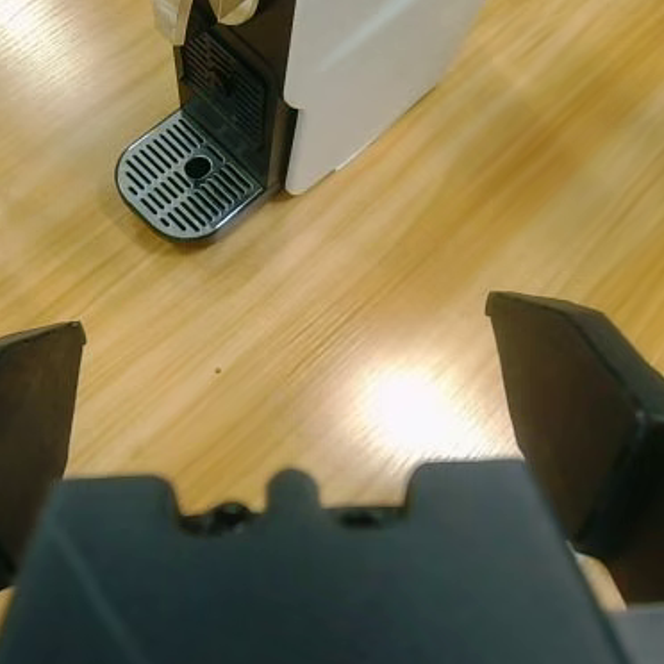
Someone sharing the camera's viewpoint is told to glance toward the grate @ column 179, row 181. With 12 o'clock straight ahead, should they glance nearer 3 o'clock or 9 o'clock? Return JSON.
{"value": "9 o'clock"}

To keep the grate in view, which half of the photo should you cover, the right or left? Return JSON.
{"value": "right"}

